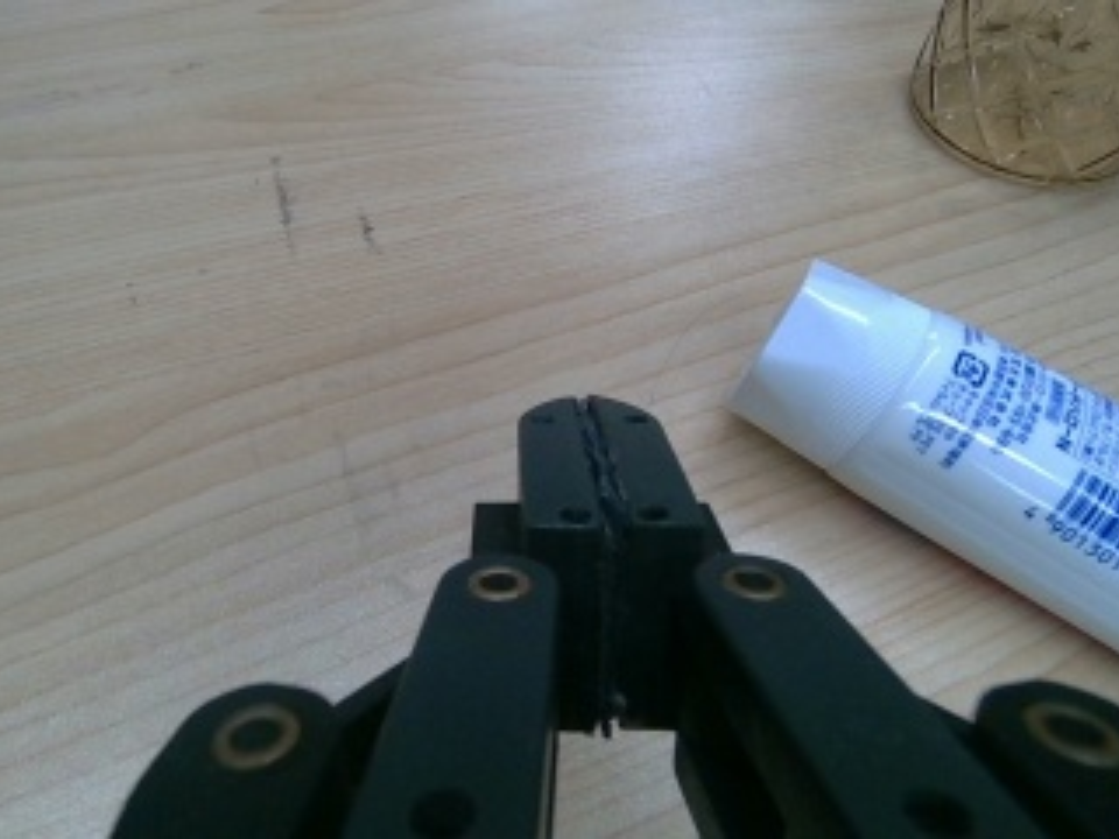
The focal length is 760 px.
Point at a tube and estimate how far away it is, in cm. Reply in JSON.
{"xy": [1071, 498], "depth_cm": 13.4}
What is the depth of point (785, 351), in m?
0.147
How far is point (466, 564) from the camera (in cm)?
7.6
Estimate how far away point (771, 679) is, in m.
0.059
